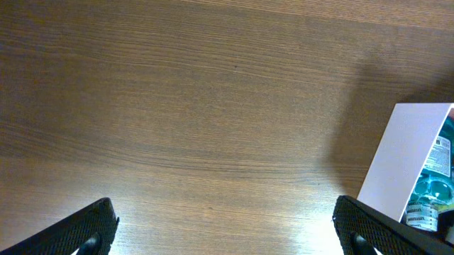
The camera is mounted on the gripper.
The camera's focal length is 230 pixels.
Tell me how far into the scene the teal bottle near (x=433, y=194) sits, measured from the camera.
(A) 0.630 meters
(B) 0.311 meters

B

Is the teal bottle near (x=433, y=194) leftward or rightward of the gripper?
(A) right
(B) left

A

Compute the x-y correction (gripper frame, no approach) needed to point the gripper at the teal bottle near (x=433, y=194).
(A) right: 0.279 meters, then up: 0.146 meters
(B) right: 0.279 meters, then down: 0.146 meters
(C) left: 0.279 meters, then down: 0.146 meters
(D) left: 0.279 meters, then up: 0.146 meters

B

